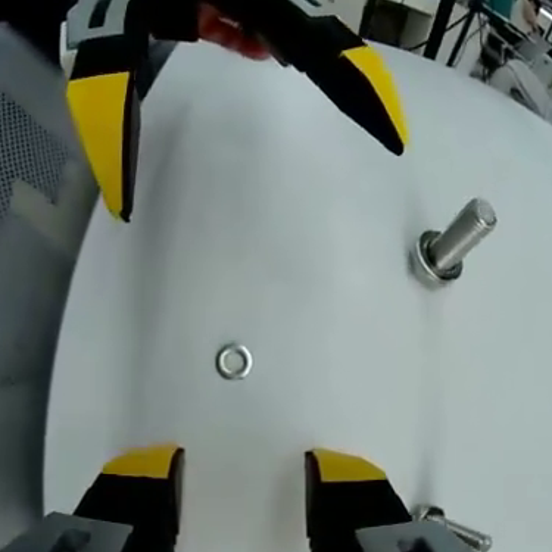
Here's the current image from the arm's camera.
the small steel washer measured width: 0.020 m
